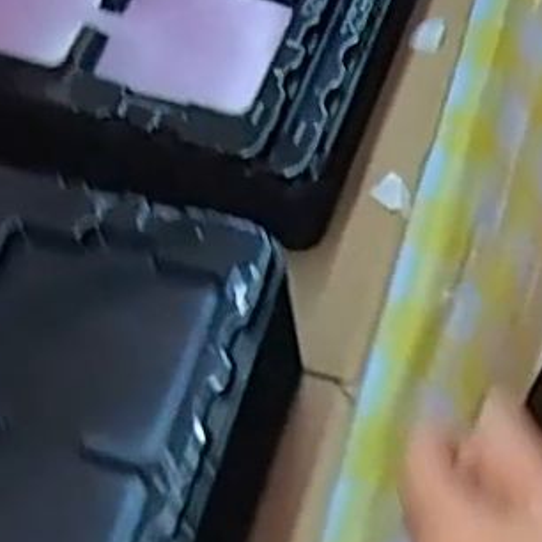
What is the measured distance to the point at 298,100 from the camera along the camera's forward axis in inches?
20.67

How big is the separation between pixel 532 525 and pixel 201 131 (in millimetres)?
248

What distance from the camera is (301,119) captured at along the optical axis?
52.4cm

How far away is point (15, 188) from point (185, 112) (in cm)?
10.0

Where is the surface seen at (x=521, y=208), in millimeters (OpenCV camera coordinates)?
(150, -38, 644)

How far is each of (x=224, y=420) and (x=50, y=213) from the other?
0.12 metres

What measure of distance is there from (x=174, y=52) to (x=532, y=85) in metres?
0.23

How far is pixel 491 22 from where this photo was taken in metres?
0.62

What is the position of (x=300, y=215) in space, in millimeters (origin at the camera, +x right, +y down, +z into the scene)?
(15, -29, 544)

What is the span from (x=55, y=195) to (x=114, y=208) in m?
0.03

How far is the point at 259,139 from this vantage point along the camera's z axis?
0.50m

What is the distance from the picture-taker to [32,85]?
1.765 ft

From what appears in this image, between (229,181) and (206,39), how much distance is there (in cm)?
8.7

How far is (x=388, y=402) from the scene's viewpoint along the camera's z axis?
0.53 m

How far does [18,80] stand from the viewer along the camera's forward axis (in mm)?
540

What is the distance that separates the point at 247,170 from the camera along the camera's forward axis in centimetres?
51.0

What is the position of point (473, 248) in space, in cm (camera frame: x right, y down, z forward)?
(11.1, -1.3, 59.0)

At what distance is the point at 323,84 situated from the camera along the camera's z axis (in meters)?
0.53
